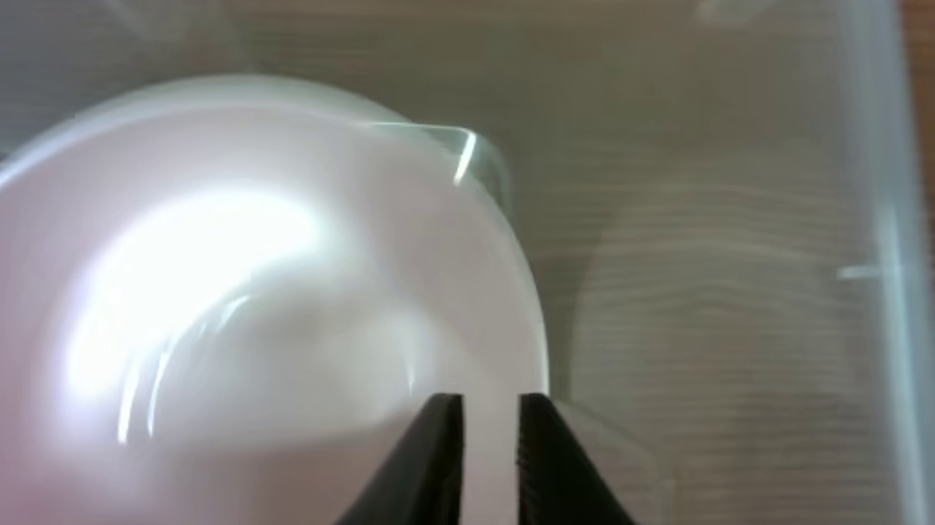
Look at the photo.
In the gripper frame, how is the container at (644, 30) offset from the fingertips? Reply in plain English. It's 6.1 centimetres to the right, 4.1 centimetres up and 15.7 centimetres forward.
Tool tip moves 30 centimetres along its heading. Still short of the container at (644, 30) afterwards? no
